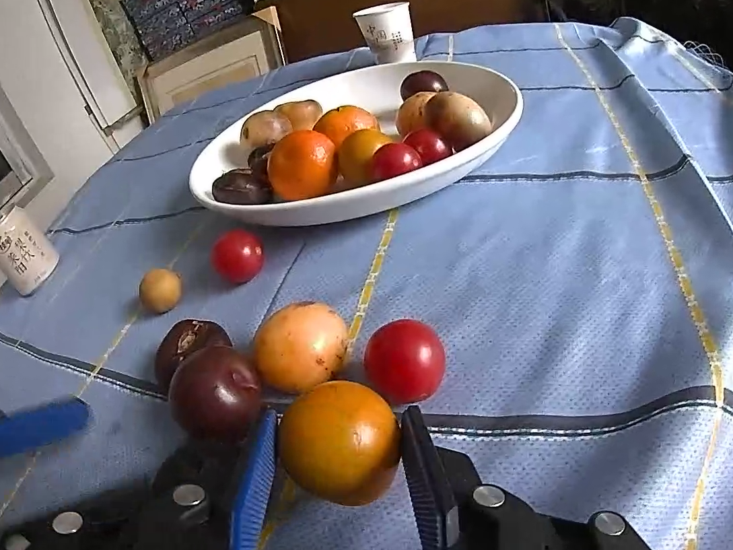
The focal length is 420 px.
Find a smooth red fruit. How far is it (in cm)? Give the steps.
Pixel: (238, 250)
Opposite edges: (224, 276), (252, 234)
Apparent size = sqrt((252 - 224)^2 + (276 - 234)^2) = 50 px
Actual size: about 2.9 cm
Distance = focal length * actual size / apparent size = 420 * 2.9 / 50 = 24.4 cm
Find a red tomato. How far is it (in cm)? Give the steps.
Pixel: (403, 353)
Opposite edges: (387, 325), (424, 399)
Apparent size = sqrt((424 - 387)^2 + (399 - 325)^2) = 83 px
Actual size: about 3.0 cm
Distance = focal length * actual size / apparent size = 420 * 3.0 / 83 = 15.2 cm
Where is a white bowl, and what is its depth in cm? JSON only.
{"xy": [373, 89], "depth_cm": 36.5}
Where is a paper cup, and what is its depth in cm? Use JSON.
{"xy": [384, 25], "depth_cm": 41.6}
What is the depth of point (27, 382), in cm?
25.2
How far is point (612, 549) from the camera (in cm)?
5.7
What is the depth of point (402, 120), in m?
0.26
